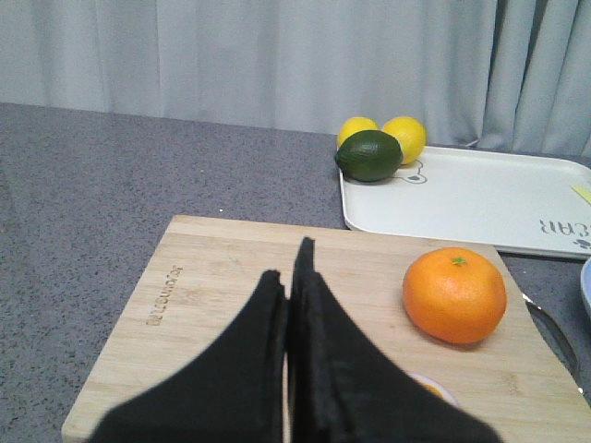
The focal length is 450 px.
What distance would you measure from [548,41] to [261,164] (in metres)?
0.467

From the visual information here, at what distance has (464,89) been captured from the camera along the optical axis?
28.28 inches

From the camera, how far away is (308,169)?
0.631 meters

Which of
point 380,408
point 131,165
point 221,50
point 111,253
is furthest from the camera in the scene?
point 221,50

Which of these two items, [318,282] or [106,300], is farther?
[106,300]

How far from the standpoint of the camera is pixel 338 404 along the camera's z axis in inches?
2.56

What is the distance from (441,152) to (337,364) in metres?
0.679

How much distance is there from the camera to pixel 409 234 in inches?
19.60

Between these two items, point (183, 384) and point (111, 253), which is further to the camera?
point (111, 253)

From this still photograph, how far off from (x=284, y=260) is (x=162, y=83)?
44.5 centimetres

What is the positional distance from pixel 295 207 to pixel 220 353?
456 mm

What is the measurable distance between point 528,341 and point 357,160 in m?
0.292

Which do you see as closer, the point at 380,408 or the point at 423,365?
the point at 380,408

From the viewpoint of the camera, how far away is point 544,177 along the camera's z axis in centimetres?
66.9

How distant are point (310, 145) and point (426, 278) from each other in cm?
40.9

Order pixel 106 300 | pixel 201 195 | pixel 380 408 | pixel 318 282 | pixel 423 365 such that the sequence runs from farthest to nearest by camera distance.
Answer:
pixel 201 195 > pixel 106 300 > pixel 423 365 > pixel 318 282 > pixel 380 408

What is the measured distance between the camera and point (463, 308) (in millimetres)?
318

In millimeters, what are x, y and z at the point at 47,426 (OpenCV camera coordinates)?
(-150, 136, 274)

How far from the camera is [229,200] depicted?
534 millimetres

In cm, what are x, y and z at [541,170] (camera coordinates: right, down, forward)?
(37.2, -4.7, 69.3)

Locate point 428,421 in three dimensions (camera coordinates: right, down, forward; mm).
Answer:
(17, 29, 60)

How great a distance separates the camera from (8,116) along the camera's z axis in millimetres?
701

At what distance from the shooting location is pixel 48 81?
73.0 centimetres
